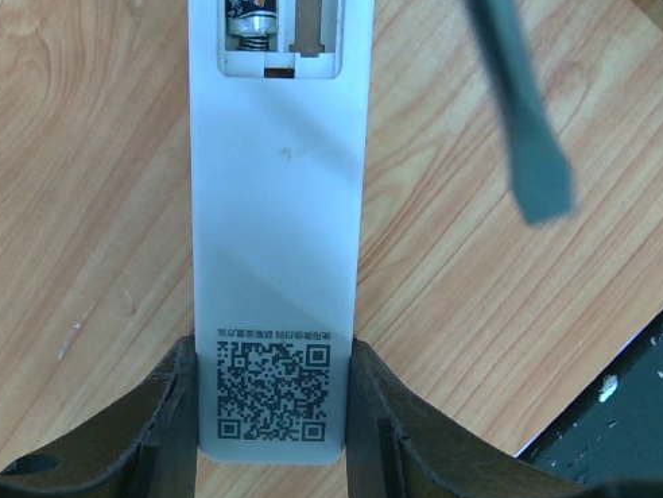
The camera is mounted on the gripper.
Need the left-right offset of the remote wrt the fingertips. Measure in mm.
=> right: 1
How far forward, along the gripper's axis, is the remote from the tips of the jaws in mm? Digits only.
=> 5
